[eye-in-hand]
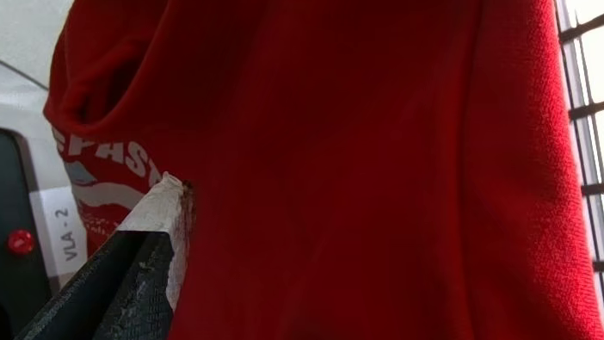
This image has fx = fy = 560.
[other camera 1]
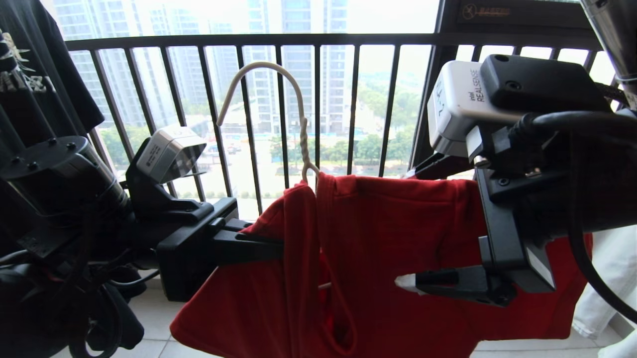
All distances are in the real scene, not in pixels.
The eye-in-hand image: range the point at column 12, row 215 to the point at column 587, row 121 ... 83.4 cm
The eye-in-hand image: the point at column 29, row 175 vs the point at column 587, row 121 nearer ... the point at column 29, row 175
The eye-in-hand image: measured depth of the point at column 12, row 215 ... 66.4 cm
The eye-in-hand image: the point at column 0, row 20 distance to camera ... 90.7 cm
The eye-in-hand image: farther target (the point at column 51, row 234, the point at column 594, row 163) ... the point at column 594, row 163
